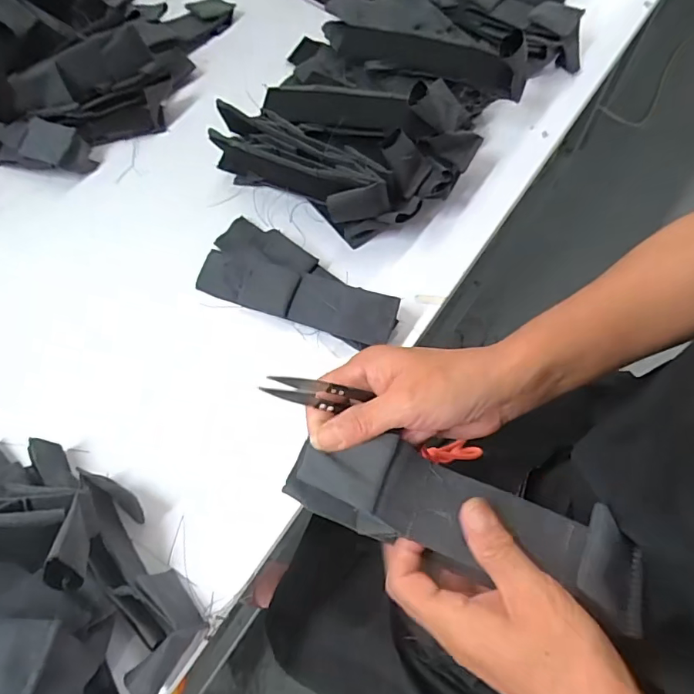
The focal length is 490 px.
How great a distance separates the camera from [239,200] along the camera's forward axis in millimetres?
546

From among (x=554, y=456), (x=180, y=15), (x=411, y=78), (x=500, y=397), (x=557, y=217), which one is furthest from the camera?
(x=557, y=217)

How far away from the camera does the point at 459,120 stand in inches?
20.31

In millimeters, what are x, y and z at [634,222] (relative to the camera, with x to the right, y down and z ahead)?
(1090, -470, 1924)

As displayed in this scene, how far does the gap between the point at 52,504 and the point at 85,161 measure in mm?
421

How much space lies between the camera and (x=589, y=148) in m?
1.645

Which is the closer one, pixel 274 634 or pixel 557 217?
pixel 274 634

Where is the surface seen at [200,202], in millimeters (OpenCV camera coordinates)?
(-165, -163, 562)

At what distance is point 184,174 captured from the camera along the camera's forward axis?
1.894 feet

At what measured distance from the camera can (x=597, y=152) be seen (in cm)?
167.0

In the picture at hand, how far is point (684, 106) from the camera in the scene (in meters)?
1.692

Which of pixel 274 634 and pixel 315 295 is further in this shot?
pixel 274 634

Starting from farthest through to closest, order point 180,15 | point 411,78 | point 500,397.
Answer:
point 180,15, point 411,78, point 500,397

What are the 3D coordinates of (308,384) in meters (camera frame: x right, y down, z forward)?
(-0.020, 0.019, 0.252)

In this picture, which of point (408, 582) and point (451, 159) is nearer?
point (408, 582)

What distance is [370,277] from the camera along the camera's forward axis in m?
0.481

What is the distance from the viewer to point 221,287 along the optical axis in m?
0.481

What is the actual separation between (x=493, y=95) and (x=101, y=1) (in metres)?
0.521

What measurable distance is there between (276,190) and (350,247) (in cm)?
11.4

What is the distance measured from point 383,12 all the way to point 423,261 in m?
0.288

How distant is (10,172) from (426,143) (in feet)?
1.563

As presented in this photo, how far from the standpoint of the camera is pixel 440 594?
23.3 centimetres

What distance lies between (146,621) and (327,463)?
0.625 feet
